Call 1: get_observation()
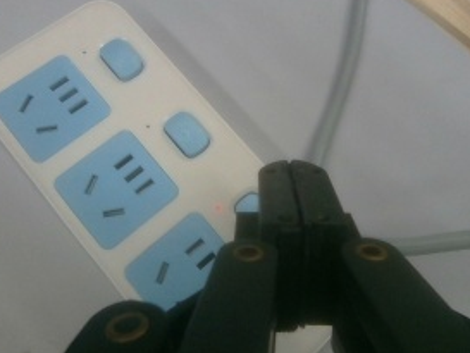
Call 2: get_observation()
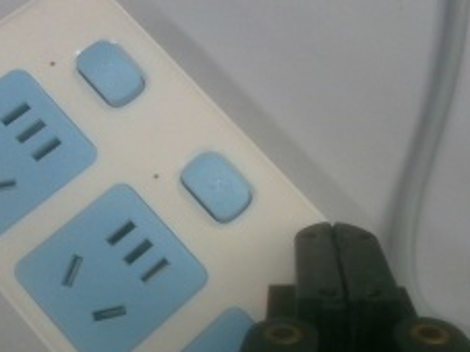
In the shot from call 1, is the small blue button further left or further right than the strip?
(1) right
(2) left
1
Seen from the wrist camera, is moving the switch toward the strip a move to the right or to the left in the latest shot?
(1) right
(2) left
2
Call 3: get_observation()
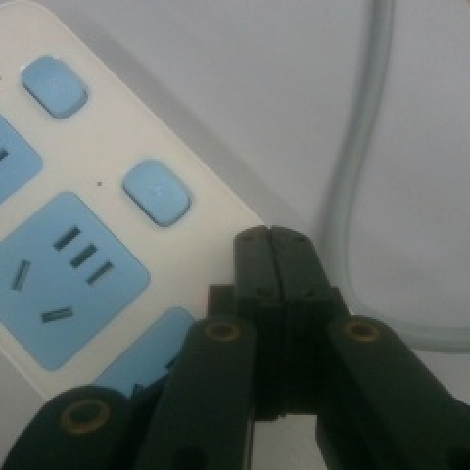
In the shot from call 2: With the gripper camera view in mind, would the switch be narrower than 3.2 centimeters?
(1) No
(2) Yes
2
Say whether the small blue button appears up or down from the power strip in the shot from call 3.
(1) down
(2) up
2
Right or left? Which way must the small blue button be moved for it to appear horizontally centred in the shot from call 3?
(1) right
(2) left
1
